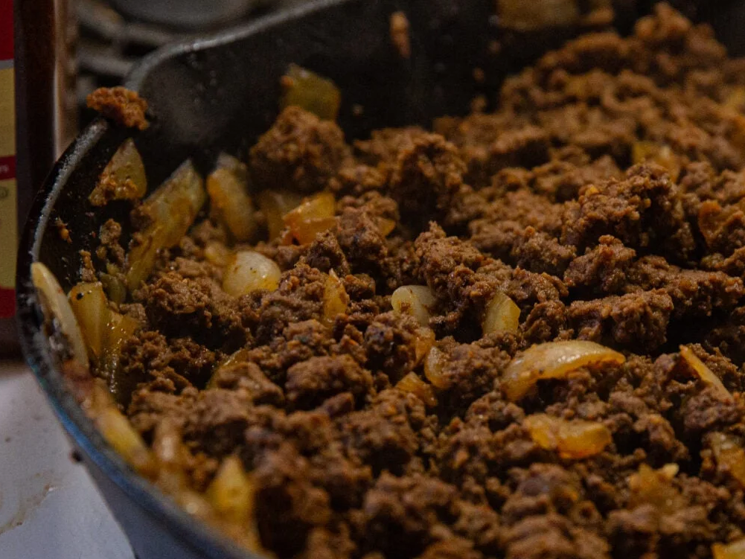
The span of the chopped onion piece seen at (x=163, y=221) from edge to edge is one centimetre.
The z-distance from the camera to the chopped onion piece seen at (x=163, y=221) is forty-eight centimetres.
